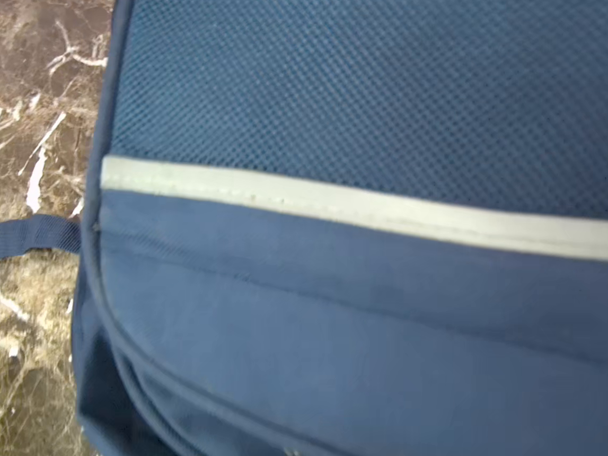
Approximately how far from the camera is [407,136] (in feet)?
0.28

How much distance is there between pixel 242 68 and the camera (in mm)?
97

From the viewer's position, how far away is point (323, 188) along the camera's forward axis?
0.09 meters

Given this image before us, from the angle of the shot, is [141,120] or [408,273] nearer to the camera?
[408,273]

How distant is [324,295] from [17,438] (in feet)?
0.77

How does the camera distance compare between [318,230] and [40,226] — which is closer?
[318,230]

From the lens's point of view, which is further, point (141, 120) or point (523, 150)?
point (141, 120)

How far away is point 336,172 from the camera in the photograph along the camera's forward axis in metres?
0.09

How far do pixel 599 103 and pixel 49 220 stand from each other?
28.8cm

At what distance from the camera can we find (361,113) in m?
0.09

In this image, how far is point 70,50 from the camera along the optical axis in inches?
11.97

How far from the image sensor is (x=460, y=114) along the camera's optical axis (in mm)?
83

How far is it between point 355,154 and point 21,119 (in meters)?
0.33

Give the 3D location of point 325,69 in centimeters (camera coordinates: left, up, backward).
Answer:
(-0.5, 3.7, -9.2)

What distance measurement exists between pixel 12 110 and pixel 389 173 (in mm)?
352

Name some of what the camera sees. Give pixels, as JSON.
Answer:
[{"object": "student bag", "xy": [453, 346]}]

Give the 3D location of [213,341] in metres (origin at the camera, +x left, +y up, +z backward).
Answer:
(0.023, -0.028, -0.091)

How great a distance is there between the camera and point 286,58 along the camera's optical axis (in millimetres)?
94
